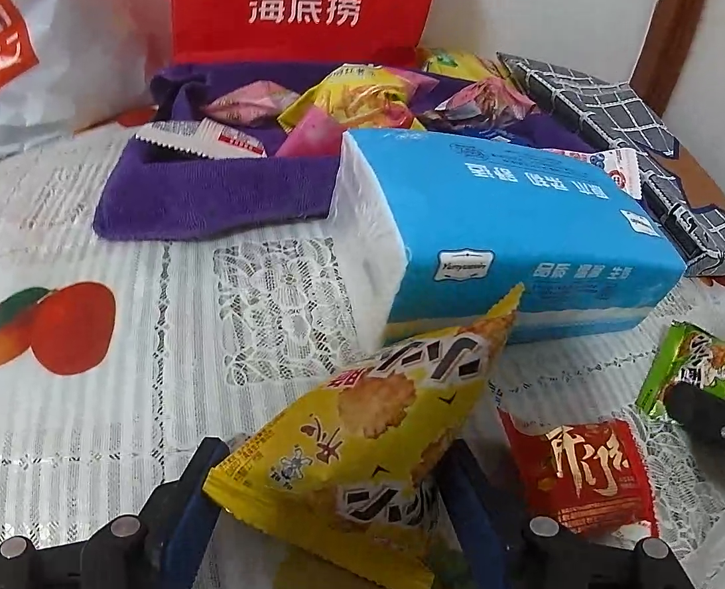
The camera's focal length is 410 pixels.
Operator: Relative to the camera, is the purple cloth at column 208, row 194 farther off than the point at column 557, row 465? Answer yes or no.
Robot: Yes
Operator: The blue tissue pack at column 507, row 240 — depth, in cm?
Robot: The depth is 12.4 centimeters.
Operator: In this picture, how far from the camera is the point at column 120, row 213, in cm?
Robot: Estimated at 17.0 centimeters.
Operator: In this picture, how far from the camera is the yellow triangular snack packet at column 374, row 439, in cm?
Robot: It's about 8.4 centimeters away.
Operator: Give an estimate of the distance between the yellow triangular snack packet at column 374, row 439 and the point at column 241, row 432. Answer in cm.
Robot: Somewhere around 5.9 centimeters.
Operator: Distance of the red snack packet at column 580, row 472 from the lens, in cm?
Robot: That's 10.7 centimeters.
